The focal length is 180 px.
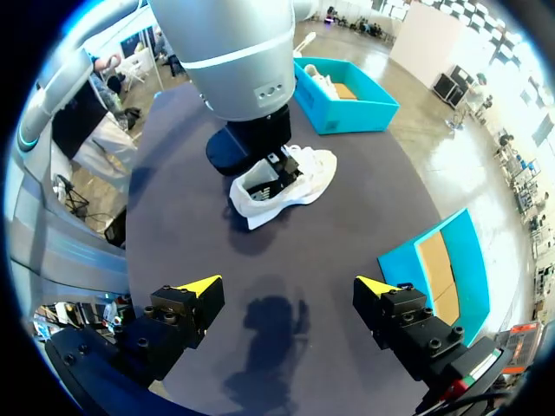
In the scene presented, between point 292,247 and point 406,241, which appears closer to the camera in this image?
point 292,247

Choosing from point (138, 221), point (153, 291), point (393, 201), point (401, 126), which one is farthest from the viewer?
point (401, 126)

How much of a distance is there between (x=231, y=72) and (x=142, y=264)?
1.560ft

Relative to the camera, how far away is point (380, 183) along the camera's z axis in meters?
0.500

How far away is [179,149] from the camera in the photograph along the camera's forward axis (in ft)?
1.578

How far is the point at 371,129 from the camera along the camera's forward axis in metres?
0.575

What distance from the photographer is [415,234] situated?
44.8 centimetres

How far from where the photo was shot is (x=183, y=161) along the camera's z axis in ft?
1.523

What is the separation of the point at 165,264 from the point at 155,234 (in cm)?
8.6

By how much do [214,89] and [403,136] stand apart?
2.463m

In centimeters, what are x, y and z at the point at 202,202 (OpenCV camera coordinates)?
(-22.0, -2.7, 42.4)

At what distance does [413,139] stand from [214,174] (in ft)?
8.069

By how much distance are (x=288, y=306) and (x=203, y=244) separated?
0.773 feet

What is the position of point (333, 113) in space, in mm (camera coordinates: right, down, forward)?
(127, -292, 465)

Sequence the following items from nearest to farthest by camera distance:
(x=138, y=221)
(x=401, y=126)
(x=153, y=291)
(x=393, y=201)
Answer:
(x=153, y=291) < (x=138, y=221) < (x=393, y=201) < (x=401, y=126)

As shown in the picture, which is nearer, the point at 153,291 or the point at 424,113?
the point at 153,291

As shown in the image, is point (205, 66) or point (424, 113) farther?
point (424, 113)

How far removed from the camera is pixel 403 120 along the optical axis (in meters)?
2.008

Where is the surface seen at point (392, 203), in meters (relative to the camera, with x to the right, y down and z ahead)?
(0.303, -0.029, 0.479)

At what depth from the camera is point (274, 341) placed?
320mm

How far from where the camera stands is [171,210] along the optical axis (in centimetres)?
40.6

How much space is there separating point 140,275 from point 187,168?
0.325 m

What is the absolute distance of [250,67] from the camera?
9.8 centimetres
